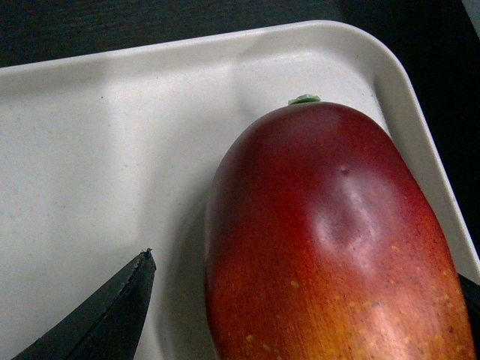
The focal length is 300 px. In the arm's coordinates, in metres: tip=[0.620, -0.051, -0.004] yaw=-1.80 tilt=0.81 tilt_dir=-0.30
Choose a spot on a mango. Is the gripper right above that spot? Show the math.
Mango: at (330, 247)
Spot straight below the gripper: (274, 254)
Error right in the image ≈ 0.006 m
Error up in the image ≈ -0.001 m
Image right, in the arm's axes = (cos(yaw), sin(yaw)) = (cos(-1.80), sin(-1.80)) = (-0.227, -0.974)
Image up, in the arm's axes = (-sin(yaw), cos(yaw)) = (0.974, -0.227)
Move = error right · image right + error up · image up = 0.006 · (-0.227, -0.974) + (-0.001) · (0.974, -0.227) = (-0.002, -0.006) m
Goal = tip + move = (0.620, -0.051) + (-0.002, -0.006) = (0.618, -0.057) m
Length of the move = √((-0.002)² + (-0.006)²) = 0.006 m
Lined up (within 0.02 m)? 0.006 < 0.02, so yes
